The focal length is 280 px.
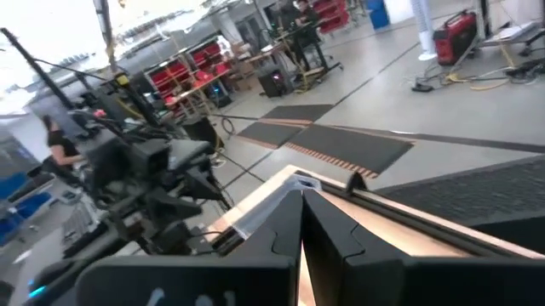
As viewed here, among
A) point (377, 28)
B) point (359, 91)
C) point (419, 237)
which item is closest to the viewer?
point (419, 237)

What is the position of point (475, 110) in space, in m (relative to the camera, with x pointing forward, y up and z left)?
(2.371, 0.392, -1.726)

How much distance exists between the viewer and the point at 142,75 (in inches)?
182.56

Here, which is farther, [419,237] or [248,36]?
[248,36]

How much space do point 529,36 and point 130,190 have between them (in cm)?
399.5

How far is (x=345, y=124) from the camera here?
3325 millimetres

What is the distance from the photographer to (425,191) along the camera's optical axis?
923 mm

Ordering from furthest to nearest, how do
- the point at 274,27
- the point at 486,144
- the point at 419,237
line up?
the point at 274,27 > the point at 486,144 > the point at 419,237

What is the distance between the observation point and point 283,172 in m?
0.919

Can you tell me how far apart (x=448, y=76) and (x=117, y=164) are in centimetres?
363.8

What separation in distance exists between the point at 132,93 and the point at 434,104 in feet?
8.925

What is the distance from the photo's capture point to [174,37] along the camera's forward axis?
488.9 cm

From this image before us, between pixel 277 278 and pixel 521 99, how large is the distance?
2.971 meters

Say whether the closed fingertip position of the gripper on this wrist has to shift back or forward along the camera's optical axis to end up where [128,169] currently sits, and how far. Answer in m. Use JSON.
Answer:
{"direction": "forward", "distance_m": 0.343}

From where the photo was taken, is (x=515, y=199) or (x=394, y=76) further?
(x=394, y=76)

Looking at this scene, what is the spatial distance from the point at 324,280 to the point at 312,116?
4035 mm

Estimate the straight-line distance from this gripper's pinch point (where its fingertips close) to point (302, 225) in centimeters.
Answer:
2.7

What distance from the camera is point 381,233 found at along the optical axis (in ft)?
1.714

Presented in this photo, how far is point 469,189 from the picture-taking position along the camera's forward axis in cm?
85.3

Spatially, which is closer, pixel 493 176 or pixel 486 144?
pixel 493 176

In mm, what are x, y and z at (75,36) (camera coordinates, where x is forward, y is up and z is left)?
(3872, 1684, 2875)

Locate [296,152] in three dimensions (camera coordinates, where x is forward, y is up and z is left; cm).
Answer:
(323.9, 2.9, -23.1)

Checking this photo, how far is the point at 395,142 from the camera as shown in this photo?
2.513 metres

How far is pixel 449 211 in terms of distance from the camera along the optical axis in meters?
0.821

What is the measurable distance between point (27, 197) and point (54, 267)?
13.558 ft

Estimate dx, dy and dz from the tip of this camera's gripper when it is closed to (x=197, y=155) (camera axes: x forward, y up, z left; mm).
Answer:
(372, 17, 149)

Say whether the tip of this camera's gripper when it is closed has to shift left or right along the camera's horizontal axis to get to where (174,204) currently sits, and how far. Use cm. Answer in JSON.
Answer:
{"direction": "left", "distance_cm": 16.1}
